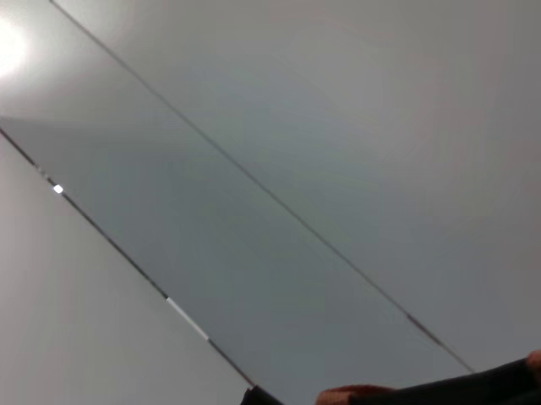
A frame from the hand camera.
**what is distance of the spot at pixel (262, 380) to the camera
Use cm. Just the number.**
90.4

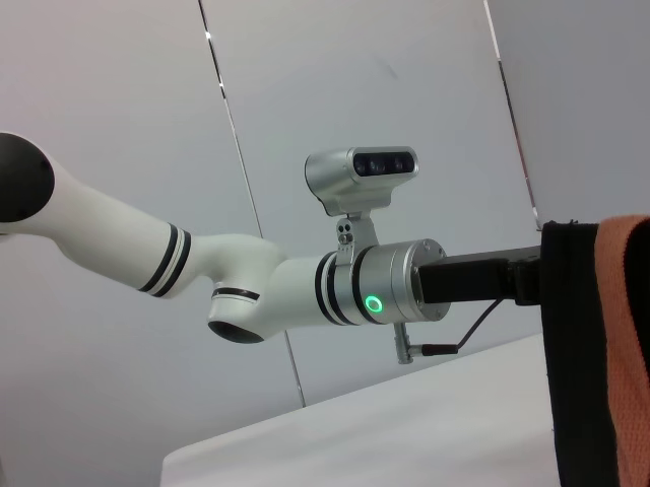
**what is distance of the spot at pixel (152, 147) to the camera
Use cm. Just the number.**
83.2

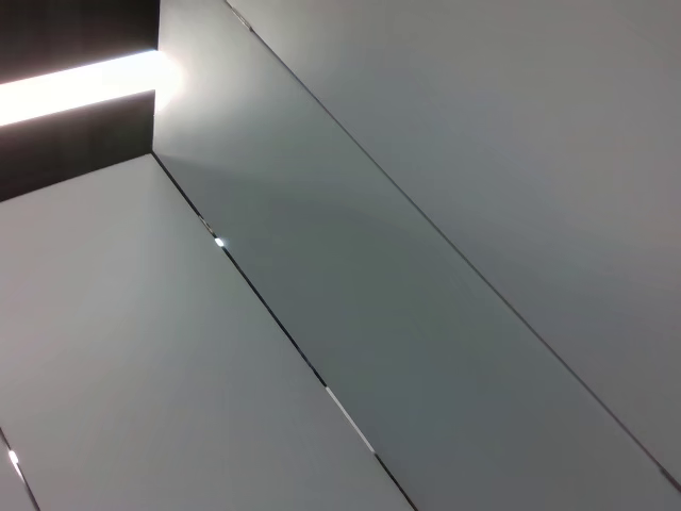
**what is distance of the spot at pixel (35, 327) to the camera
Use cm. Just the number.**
95.8

